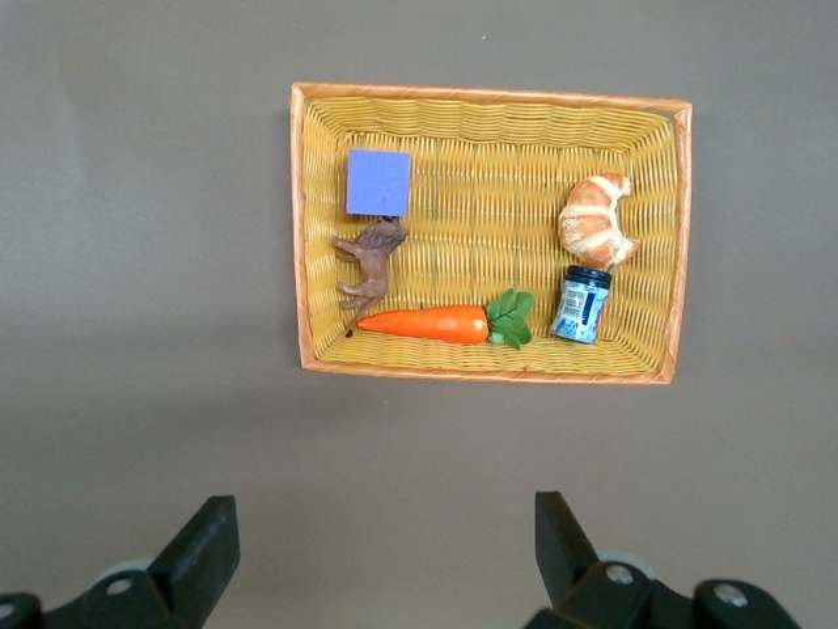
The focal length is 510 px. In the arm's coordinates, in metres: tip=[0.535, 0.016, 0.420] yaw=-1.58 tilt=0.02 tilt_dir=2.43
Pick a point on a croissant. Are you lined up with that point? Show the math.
Croissant: pixel (592, 236)
Going straight down, the gripper lands at: (414, 322)
Error right in the picture ≈ 0.185 m
Error up in the picture ≈ 0.092 m
Picture right, in the arm's axes = (cos(yaw), sin(yaw)) = (cos(-1.58), sin(-1.58)) = (-0.009, -1.000)
Picture up, in the arm's axes = (-sin(yaw), cos(yaw)) = (1.000, -0.009)
Move = error right × picture right + error up × picture up = 0.185 × (-0.009, -1.000) + 0.092 × (1.000, -0.009) = (0.090, -0.186) m
Goal = tip + move = (0.535, 0.016) + (0.090, -0.186) = (0.625, -0.170) m
Length of the move = √(0.090² + (-0.186)²) = 0.207 m
Lined up (within 0.02 m)? 0.207 ≥ 0.02, so no
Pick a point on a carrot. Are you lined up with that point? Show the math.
Carrot: pixel (499, 321)
Going straight down, the gripper lands at: (414, 322)
Error right in the picture ≈ 0.092 m
Error up in the picture ≈ 0.002 m
Picture right, in the arm's axes = (cos(yaw), sin(yaw)) = (cos(-1.58), sin(-1.58)) = (-0.009, -1.000)
Picture up, in the arm's axes = (-sin(yaw), cos(yaw)) = (1.000, -0.009)
Move = error right × picture right + error up × picture up = 0.092 × (-0.009, -1.000) + 0.002 × (1.000, -0.009) = (0.001, -0.092) m
Goal = tip + move = (0.535, 0.016) + (0.001, -0.092) = (0.536, -0.076) m
Length of the move = √(0.001² + (-0.092)²) = 0.092 m
Lined up (within 0.02 m)? 0.092 ≥ 0.02, so no
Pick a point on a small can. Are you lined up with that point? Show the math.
Small can: pixel (585, 287)
Going straight down, the gripper lands at: (414, 322)
Error right in the picture ≈ 0.181 m
Error up in the picture ≈ 0.039 m
Picture right, in the arm's axes = (cos(yaw), sin(yaw)) = (cos(-1.58), sin(-1.58)) = (-0.009, -1.000)
Picture up, in the arm's axes = (-sin(yaw), cos(yaw)) = (1.000, -0.009)
Move = error right × picture right + error up × picture up = 0.181 × (-0.009, -1.000) + 0.039 × (1.000, -0.009) = (0.037, -0.181) m
Goal = tip + move = (0.535, 0.016) + (0.037, -0.181) = (0.572, -0.165) m
Length of the move = √(0.037² + (-0.181)²) = 0.185 m
Lined up (within 0.02 m)? 0.185 ≥ 0.02, so no
